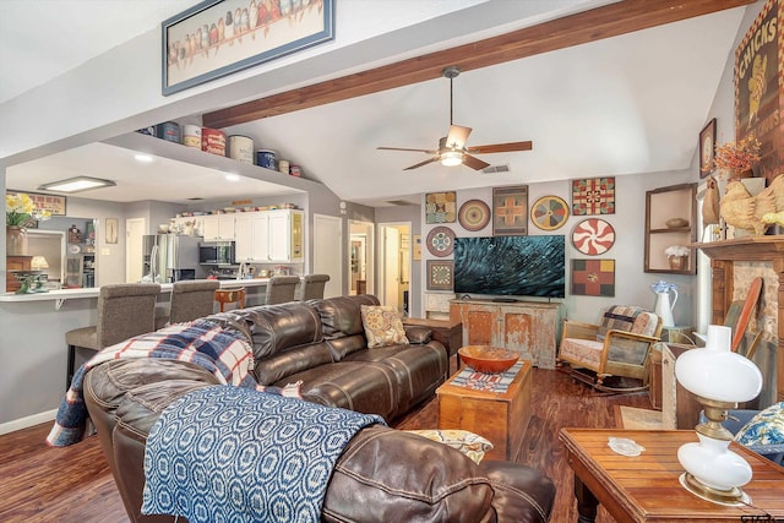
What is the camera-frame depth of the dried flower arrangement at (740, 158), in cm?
223.6
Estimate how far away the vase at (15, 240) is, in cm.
308.4
